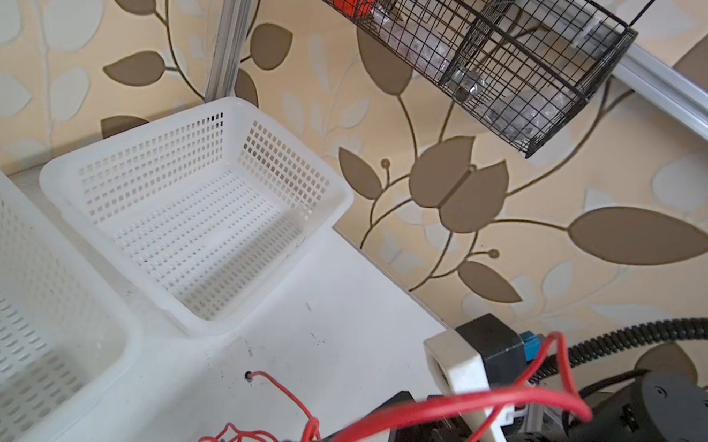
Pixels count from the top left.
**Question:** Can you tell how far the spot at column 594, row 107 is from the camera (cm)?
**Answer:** Estimated at 50 cm.

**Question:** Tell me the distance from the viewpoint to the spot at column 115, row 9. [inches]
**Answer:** Approximately 18 in.

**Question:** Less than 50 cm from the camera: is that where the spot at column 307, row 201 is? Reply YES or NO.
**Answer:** NO

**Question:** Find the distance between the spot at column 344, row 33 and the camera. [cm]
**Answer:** I'd say 60 cm.

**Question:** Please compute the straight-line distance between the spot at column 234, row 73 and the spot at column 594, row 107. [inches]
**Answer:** About 23 in, straight-line.

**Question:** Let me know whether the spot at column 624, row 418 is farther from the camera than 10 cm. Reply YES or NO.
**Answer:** YES

